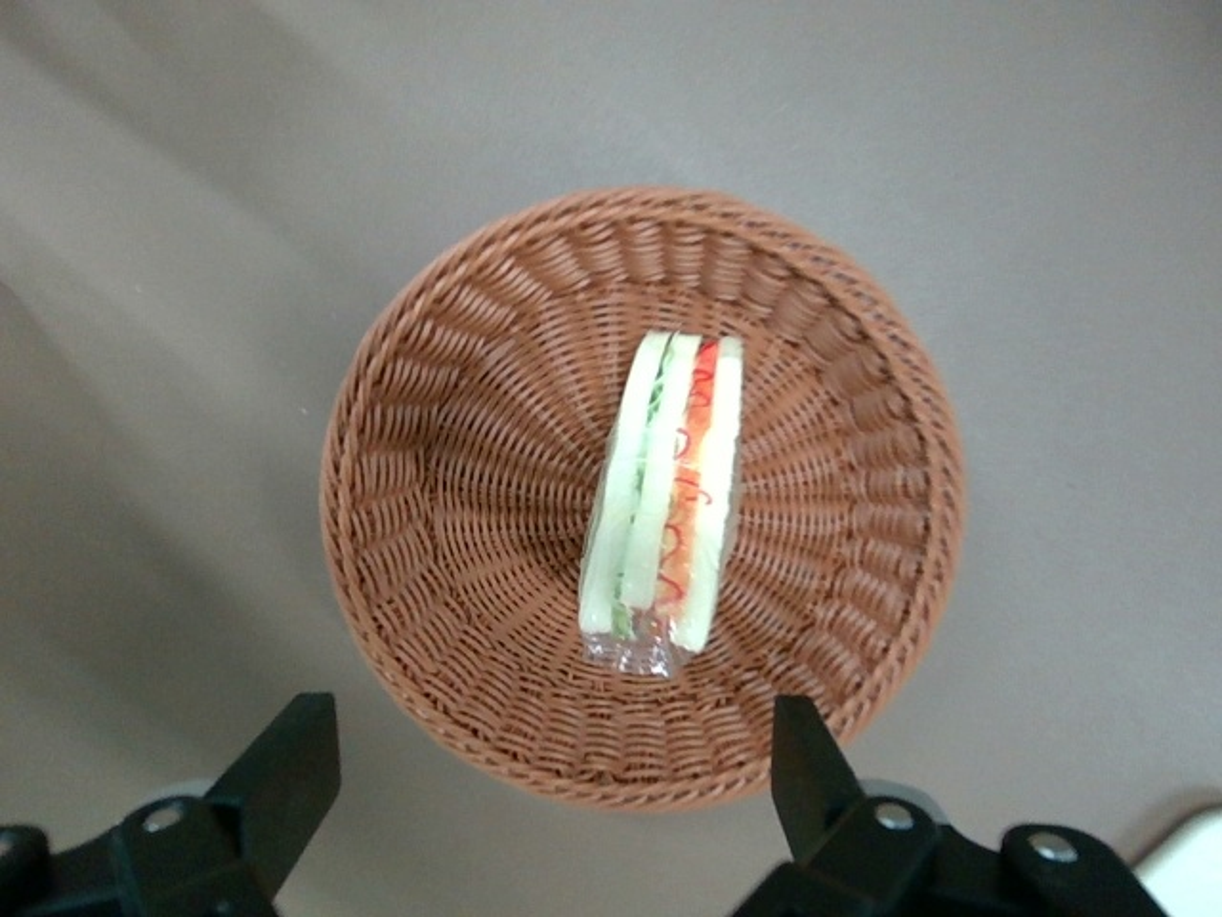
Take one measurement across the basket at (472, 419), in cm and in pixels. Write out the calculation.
Real span ≈ 29.3 cm
Opposite edges: (363, 653), (918, 343)
Span in the image = √((918 − 363)² + (653 − 343)²) = 636 px
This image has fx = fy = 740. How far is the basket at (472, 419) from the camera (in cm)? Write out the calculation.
Depth = focal length × real span ÷ span in the image = 740 × 29.3 ÷ 636 = 34.1 cm
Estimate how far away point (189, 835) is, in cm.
10.0
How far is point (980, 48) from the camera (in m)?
0.349
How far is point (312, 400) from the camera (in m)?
0.389
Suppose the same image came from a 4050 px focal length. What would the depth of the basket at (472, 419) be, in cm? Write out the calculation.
Depth = focal length × real span ÷ span in the image = 4050 × 29.3 ÷ 636 = 186.6 cm
